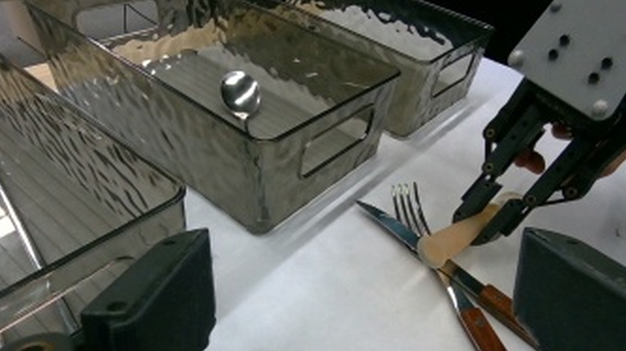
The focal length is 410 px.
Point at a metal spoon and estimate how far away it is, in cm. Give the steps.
Pixel: (239, 87)
Endpoints: (226, 74), (255, 111)
Apparent span = sqrt((255 - 226)^2 + (111 - 74)^2) = 47 px
Actual span ≈ 4.1 cm
Distance from the camera = focal length * actual span / apparent span = 410 * 4.1 / 47 = 35.8 cm
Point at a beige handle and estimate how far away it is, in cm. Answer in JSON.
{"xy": [442, 244], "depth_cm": 25.2}
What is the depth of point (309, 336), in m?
0.23
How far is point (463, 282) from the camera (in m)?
0.26
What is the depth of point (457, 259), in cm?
28.5
